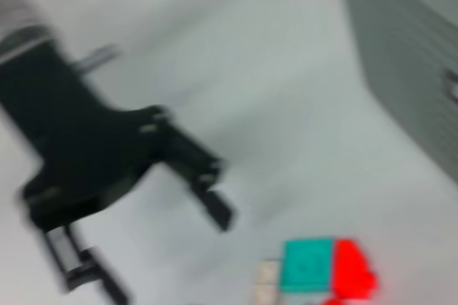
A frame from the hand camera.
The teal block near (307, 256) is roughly 3.1 cm across.
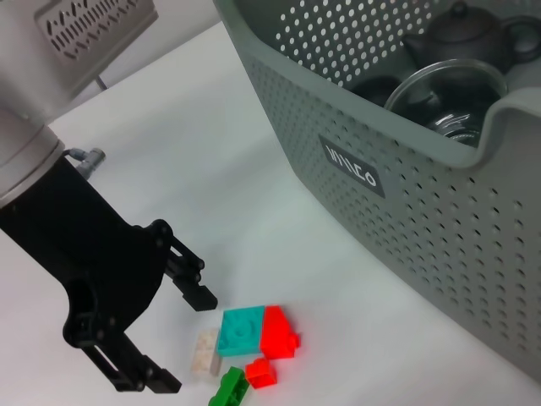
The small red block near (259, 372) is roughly 1.8 cm across.
